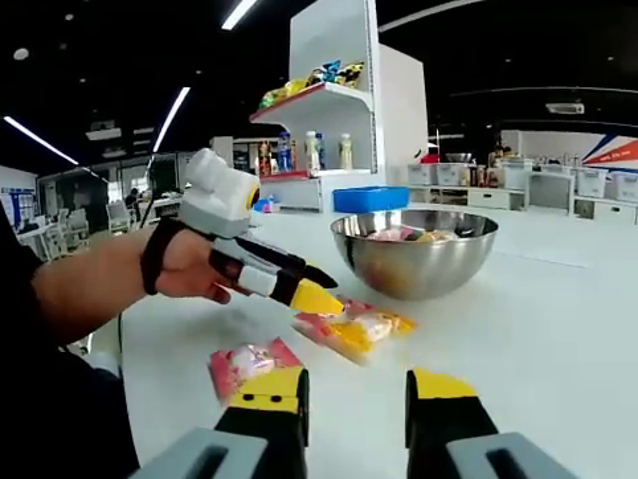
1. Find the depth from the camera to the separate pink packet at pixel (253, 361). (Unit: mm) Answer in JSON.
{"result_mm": 200}
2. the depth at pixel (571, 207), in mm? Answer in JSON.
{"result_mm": 1481}
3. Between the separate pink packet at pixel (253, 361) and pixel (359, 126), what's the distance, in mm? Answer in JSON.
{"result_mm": 1254}
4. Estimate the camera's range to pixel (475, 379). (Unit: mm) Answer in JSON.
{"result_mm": 167}
